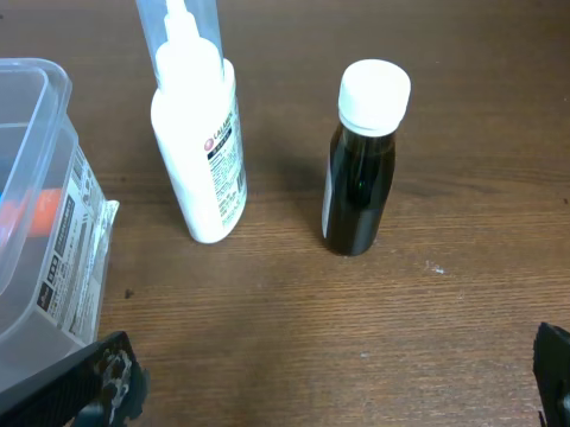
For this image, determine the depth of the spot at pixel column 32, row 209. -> 6.1 inches
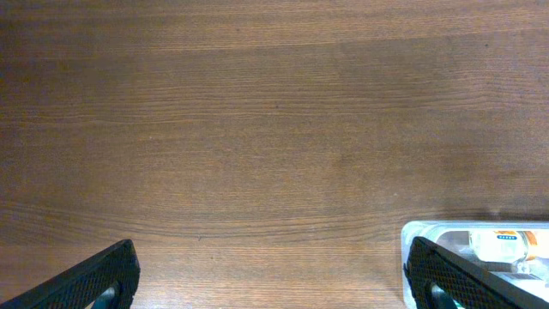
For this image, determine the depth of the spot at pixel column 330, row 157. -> 14.9 inches
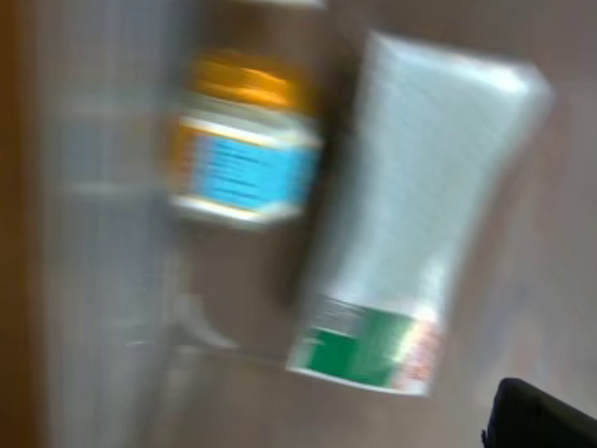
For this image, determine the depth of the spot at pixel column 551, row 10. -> 7.4 inches
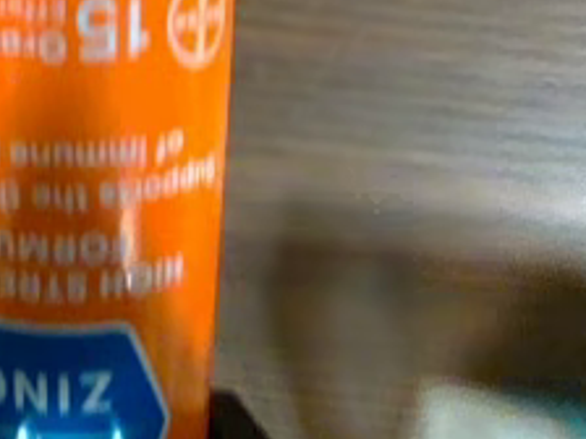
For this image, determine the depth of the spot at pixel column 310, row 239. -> 4.7 inches
